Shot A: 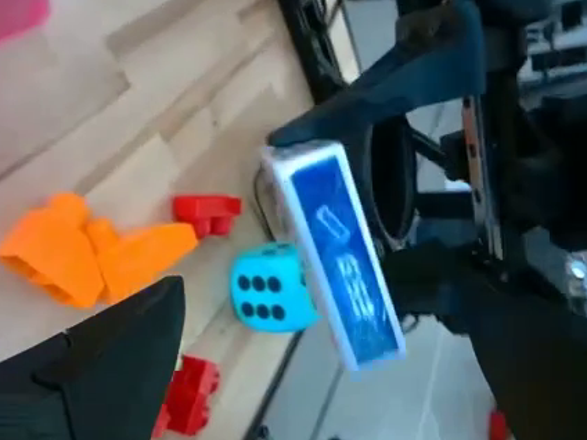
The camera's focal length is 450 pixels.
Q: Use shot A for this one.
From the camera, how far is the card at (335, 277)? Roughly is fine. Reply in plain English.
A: It's roughly 5 in from the lens.
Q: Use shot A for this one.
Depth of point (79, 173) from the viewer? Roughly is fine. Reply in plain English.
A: The camera is 13 in from point (79, 173).
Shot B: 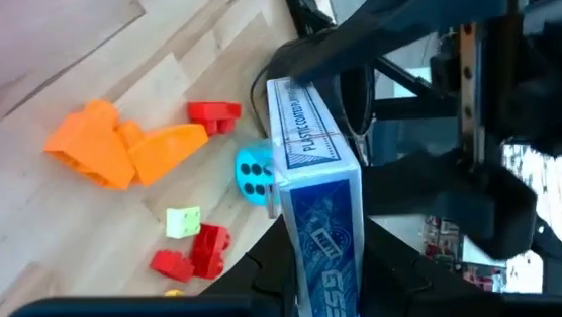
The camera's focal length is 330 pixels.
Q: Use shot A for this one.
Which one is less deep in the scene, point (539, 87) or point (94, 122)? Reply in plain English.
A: Point (539, 87) is nearer.
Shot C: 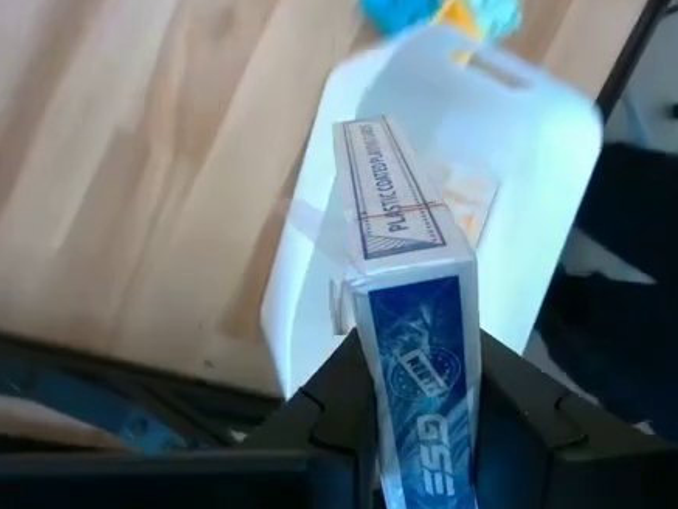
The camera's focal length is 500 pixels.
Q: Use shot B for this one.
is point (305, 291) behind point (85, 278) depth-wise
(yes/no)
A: no
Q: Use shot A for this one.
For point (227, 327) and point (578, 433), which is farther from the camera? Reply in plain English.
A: Point (227, 327).
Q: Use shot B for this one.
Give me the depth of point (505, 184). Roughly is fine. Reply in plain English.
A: Looks like 6 in.
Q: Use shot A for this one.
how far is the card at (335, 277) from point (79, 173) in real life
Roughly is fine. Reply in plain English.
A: 11 in
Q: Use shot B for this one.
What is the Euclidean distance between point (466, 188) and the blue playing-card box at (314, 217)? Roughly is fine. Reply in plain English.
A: Approximately 5 in.
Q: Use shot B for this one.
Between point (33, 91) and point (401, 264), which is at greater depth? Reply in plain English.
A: My answer is point (33, 91).
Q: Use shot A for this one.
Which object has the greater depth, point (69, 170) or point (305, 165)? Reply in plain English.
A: It's point (69, 170).
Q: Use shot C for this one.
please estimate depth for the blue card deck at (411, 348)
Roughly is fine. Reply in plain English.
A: Around 3 in.
